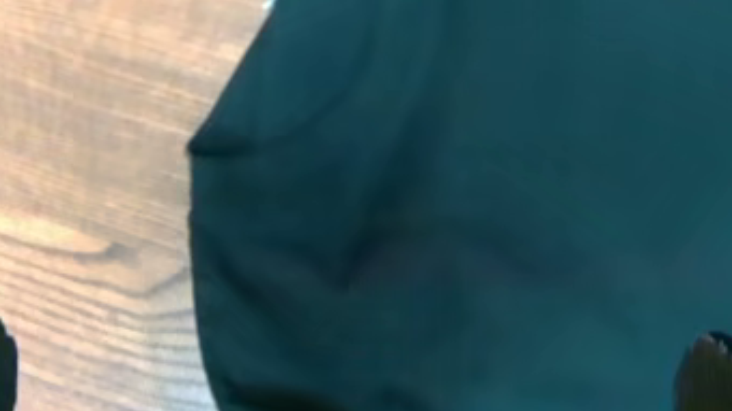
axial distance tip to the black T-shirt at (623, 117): 19.2 cm
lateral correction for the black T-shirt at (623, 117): right
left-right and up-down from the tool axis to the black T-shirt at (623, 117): 11.4 cm to the right / 5.9 cm down
